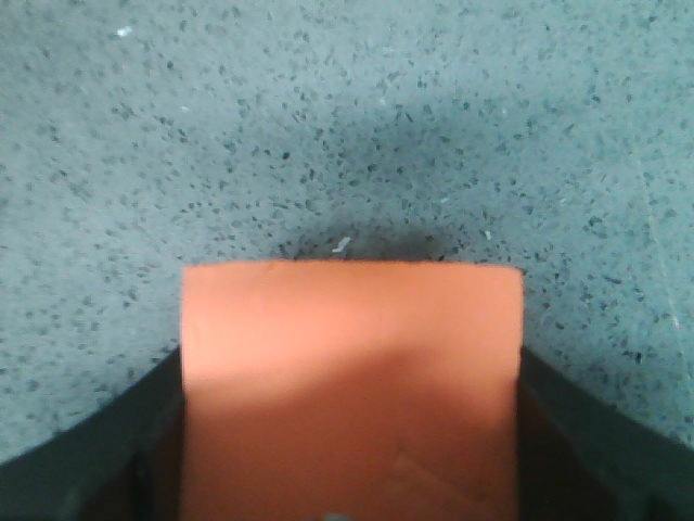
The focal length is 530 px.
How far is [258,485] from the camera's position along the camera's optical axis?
3.42 inches

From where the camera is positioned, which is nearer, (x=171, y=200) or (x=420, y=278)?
(x=420, y=278)

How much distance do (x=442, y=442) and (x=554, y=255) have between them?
0.088 metres

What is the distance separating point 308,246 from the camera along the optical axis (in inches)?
6.18

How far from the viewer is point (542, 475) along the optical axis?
3.23 inches

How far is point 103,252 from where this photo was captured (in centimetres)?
15.4

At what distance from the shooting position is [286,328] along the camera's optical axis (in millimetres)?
91

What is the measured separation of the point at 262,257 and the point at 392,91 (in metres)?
0.066

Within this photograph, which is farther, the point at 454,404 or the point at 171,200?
the point at 171,200

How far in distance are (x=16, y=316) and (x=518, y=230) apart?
0.480 feet

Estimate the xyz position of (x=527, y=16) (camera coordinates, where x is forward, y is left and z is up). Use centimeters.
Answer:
(17.4, -5.8, 7.1)

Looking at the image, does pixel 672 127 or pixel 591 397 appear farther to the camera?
pixel 672 127

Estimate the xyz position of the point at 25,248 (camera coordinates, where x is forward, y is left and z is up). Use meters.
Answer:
(0.154, 0.092, -0.003)

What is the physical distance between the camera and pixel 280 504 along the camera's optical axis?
86mm

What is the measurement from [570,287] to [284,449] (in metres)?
0.105

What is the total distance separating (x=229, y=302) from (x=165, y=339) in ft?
0.224

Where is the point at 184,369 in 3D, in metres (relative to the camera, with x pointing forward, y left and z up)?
(0.090, 0.027, -0.022)

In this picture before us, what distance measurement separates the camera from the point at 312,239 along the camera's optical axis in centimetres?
15.7

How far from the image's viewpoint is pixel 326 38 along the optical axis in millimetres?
170

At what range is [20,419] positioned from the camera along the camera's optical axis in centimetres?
14.5

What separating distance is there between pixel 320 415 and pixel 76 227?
0.105m
